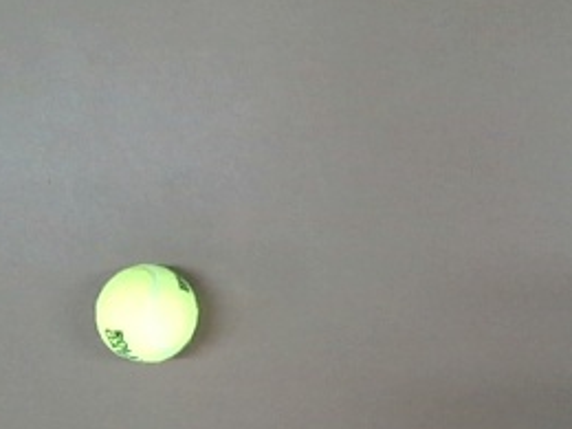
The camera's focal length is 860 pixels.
Q: Depth reading at the tennis ball located at (148, 306) in cm? Tell me briefly.
A: In this image, the depth of the tennis ball located at (148, 306) is roughly 56.6 cm.
Q: Not the length, the width: how wide is the tennis ball located at (148, 306) in cm? Tell me briefly.
A: The tennis ball located at (148, 306) is approximately 6.5 cm in width.
